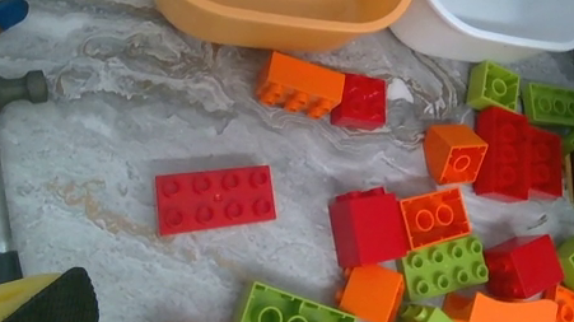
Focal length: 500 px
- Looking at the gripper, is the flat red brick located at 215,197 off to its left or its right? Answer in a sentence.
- I'd say left.
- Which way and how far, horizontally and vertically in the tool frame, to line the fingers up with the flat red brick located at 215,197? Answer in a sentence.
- Go 6.3 cm to the left and 8.5 cm down.
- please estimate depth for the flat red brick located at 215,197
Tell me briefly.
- Approximately 27.0 cm.
